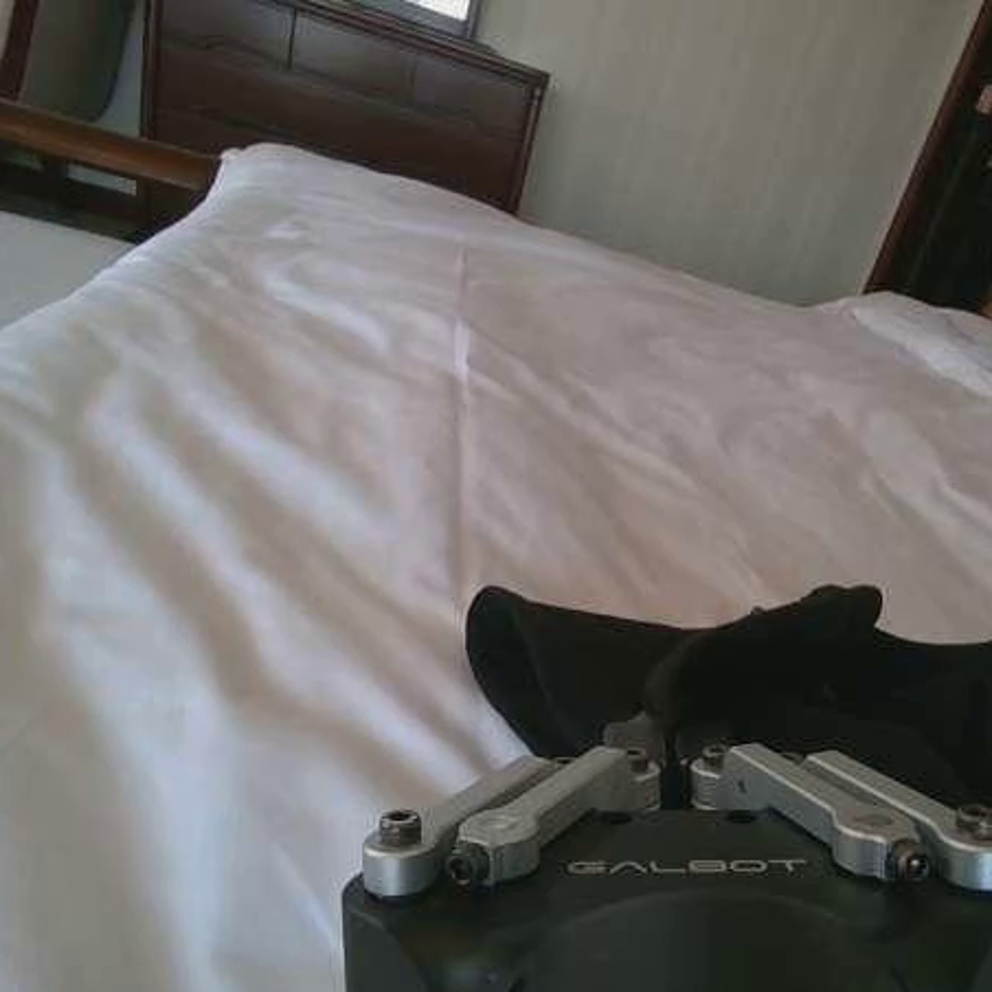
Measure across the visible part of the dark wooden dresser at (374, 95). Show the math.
Real size ≈ 112.5 cm
Edges: (147, 50), (534, 127)
Size in pixels = sqrt((534 - 147)^2 + (127 - 50)^2) = 395 px
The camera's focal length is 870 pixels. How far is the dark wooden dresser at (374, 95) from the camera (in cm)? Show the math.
Distance = focal length * real size / size in pixels = 870 * 112.5 / 395 = 247.8 cm
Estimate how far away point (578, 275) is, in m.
1.110
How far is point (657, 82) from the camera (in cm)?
316.5
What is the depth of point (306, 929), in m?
0.227
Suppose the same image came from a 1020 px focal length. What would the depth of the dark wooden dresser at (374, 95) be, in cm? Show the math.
Distance = focal length * real size / size in pixels = 1020 * 112.5 / 395 = 290.5 cm
